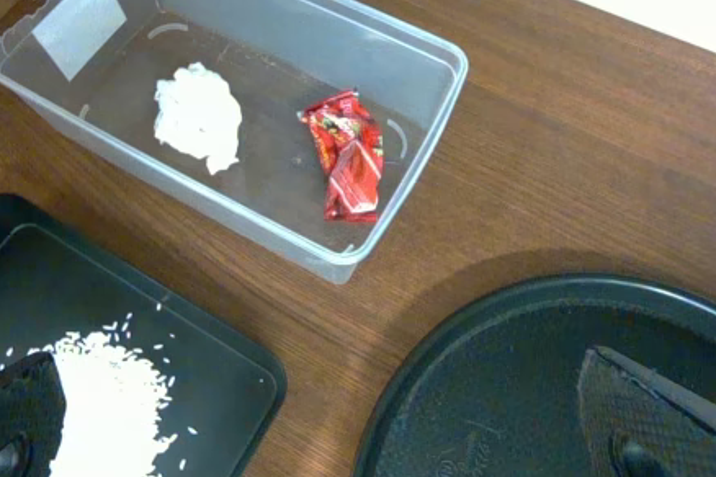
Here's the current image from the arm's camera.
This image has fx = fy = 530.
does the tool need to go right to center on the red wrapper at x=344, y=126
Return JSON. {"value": true}
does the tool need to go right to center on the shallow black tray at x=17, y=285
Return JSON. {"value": false}
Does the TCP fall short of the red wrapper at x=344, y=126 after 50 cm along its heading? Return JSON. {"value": false}
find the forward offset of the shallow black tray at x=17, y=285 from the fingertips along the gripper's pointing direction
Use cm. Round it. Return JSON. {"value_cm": 26}
